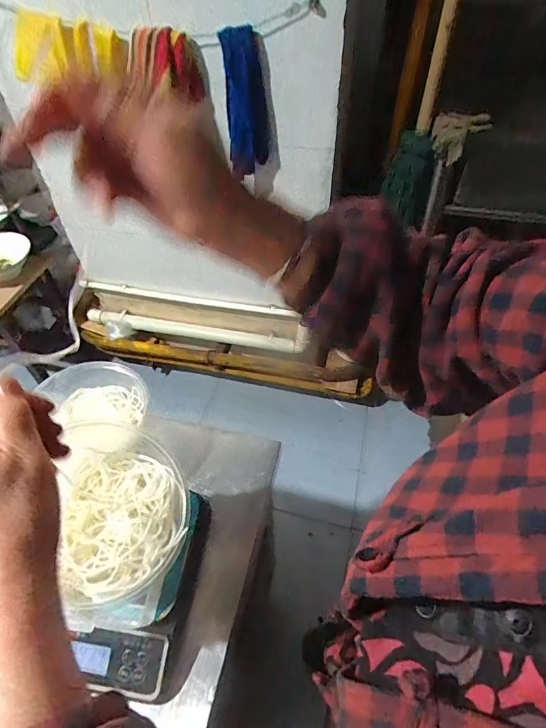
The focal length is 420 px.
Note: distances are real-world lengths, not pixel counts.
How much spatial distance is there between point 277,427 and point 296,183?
2.650ft

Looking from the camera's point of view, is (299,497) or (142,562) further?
(299,497)

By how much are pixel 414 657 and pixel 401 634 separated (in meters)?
0.01

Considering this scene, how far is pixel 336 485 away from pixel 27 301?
1326 mm

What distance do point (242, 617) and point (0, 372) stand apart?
1368mm

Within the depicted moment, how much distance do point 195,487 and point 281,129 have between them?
0.91 metres

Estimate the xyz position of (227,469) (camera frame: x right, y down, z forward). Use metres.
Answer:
(-0.066, 0.154, 0.609)

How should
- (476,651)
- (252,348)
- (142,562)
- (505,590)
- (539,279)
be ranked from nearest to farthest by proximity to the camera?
(505,590) → (476,651) → (539,279) → (142,562) → (252,348)

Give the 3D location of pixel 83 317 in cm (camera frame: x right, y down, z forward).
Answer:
(-74.4, -18.4, 164.9)

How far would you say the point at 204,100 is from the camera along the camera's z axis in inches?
39.69

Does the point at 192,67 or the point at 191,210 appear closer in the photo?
the point at 191,210

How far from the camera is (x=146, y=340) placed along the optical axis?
160.4cm

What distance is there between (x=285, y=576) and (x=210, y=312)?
894 millimetres

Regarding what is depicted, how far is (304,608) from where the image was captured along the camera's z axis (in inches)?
46.97

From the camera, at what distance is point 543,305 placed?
0.25 m

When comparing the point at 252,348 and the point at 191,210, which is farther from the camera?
the point at 252,348

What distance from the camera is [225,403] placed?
1.62m

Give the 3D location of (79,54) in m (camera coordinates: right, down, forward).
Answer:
(-0.437, -0.701, 0.950)

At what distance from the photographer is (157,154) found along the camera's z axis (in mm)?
230

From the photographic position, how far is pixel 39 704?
0.551 ft

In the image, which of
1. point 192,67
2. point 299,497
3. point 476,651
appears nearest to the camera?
point 476,651

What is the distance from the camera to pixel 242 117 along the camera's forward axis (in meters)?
1.03

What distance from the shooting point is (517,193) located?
38.59 inches
